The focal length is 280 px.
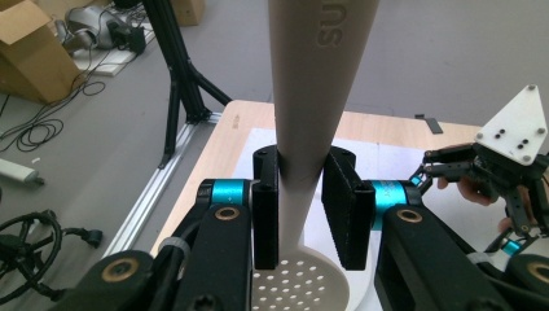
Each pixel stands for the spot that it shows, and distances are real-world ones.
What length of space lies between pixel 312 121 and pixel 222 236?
0.040m

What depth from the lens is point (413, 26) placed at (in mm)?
2047

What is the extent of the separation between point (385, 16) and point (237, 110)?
2.044 m

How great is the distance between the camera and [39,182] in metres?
1.311

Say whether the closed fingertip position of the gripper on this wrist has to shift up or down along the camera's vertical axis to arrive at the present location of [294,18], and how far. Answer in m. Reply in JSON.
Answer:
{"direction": "up", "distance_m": 0.035}

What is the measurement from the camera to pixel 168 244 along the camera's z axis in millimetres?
64

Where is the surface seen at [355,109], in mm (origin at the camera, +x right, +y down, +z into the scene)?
(439, -250, 1527)

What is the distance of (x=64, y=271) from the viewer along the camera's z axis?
104.8 cm

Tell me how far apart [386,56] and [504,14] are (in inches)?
43.34

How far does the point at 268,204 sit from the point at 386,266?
35 millimetres

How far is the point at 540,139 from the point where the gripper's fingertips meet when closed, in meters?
0.304

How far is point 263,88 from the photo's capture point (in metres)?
1.684

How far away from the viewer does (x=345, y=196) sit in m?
0.082

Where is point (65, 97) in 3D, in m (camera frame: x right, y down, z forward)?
(-1.309, -0.361, 1.743)

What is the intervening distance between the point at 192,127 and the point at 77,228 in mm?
693

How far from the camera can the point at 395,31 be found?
79.42 inches

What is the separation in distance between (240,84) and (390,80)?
0.899 metres

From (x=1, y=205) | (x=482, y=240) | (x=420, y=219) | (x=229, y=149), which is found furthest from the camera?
(x=1, y=205)

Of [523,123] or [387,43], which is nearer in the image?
[523,123]

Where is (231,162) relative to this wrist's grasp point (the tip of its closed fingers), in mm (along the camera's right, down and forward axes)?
(-95, 6, 438)

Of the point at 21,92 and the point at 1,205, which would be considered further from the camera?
the point at 21,92

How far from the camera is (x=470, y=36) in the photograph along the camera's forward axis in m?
1.925

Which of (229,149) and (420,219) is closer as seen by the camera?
(420,219)

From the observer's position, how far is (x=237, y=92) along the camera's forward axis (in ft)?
5.492

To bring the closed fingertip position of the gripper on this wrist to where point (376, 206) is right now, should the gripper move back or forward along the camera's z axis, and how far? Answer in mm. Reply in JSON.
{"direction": "back", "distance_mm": 36}

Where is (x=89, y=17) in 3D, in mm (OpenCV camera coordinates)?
(-1237, -924, 1866)

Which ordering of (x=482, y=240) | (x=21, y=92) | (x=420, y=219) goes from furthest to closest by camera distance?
(x=21, y=92) → (x=482, y=240) → (x=420, y=219)
